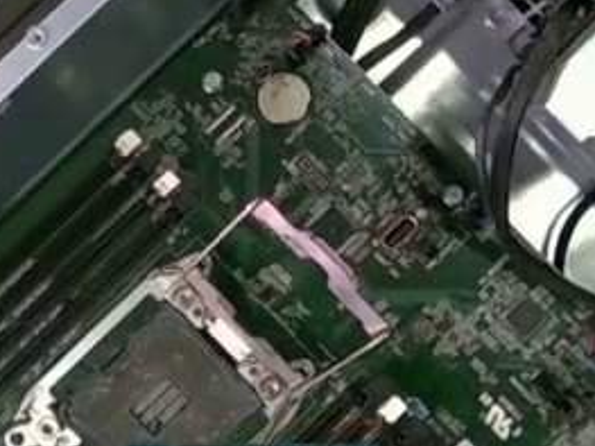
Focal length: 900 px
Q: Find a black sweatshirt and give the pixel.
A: I don't see a black sweatshirt.
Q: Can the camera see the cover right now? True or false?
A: True
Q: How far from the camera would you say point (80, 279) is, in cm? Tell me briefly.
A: Approximately 33.0 centimetres.
